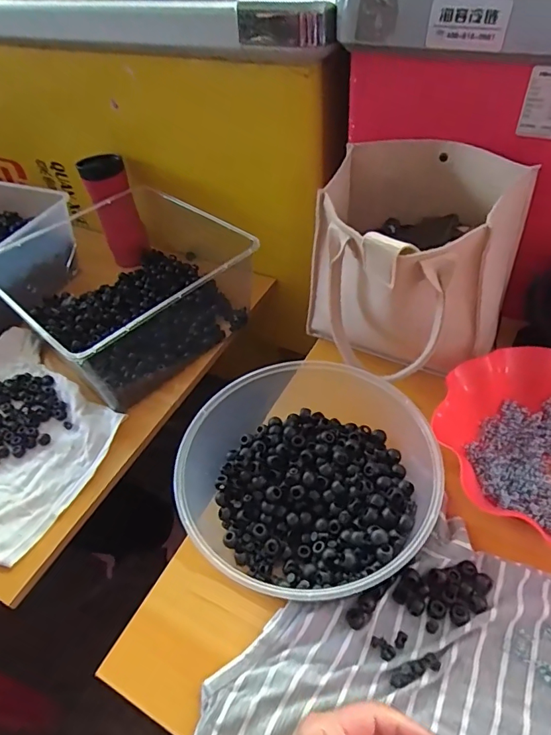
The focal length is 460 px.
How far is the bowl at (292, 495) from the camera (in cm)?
44.3
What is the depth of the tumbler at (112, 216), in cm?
80.7
